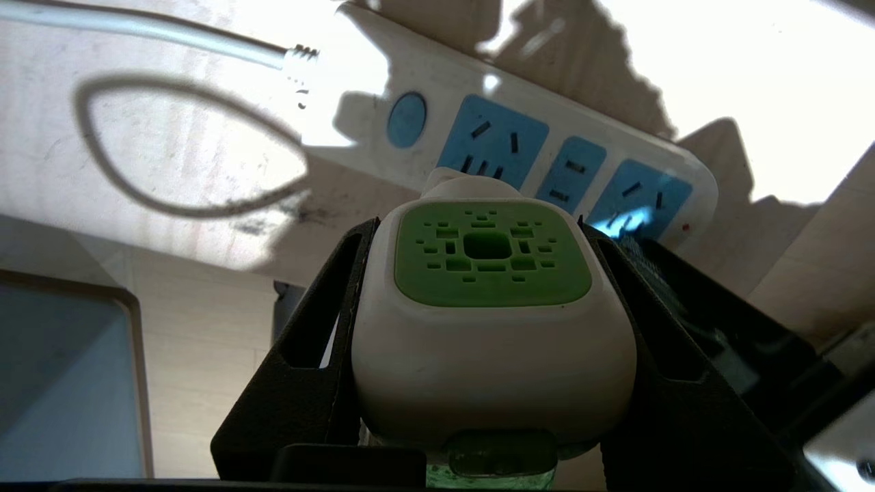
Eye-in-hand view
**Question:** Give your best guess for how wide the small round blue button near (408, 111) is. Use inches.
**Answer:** roughly 0.5 inches

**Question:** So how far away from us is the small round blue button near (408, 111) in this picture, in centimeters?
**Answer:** roughly 16.0 centimeters

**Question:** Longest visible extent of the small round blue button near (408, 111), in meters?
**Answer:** roughly 0.020 meters

